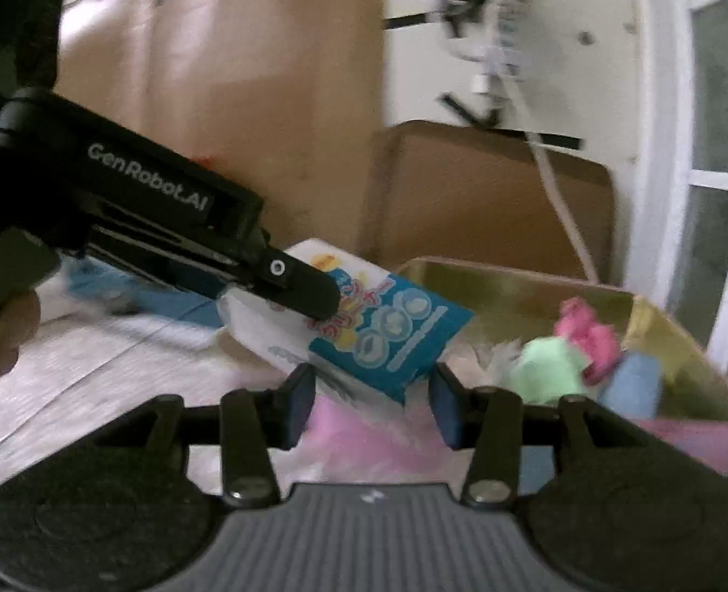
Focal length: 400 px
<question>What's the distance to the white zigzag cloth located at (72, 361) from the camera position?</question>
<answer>29.6 cm</answer>
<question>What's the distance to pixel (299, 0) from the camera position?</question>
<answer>47.7 cm</answer>
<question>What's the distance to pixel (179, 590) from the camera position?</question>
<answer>3.5 cm</answer>
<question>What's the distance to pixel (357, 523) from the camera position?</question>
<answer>5.1 cm</answer>
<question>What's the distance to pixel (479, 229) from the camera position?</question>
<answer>52.2 cm</answer>
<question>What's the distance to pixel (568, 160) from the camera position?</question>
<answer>48.5 cm</answer>
